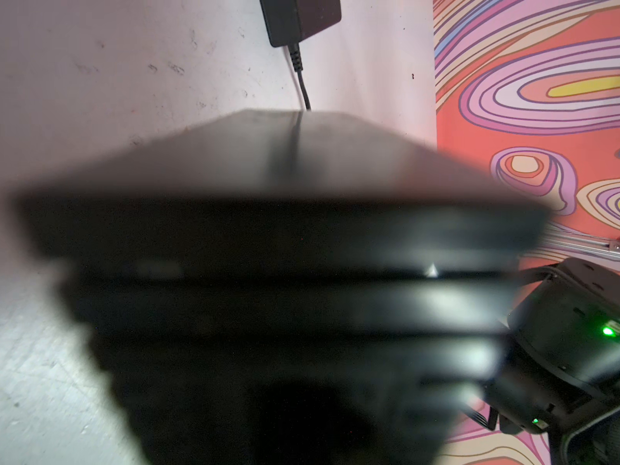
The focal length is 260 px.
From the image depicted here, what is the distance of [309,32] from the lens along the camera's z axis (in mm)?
153

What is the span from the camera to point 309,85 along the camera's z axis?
0.666 feet

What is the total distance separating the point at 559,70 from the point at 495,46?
0.110 meters

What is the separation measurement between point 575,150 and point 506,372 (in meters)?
0.593

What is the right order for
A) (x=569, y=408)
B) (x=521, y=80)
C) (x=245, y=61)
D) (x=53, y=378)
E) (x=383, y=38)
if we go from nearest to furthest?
(x=53, y=378)
(x=245, y=61)
(x=569, y=408)
(x=383, y=38)
(x=521, y=80)

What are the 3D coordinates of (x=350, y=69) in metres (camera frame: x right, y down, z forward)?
(0.038, -0.145, 0.249)

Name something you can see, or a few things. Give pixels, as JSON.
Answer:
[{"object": "switch", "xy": [281, 169]}]

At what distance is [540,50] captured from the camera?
445 millimetres

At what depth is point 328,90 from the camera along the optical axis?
0.224m

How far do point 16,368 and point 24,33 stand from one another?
4.44 inches

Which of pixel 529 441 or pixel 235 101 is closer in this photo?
pixel 235 101

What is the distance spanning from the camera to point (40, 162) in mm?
87

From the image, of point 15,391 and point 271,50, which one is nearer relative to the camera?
point 15,391

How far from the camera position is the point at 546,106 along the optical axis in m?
0.519

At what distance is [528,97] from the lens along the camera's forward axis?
1.689 ft

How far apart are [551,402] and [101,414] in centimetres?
29.2

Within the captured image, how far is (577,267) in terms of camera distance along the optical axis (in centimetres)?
19.2

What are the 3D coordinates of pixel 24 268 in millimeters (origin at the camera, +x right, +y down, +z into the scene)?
(-106, 12, 89)
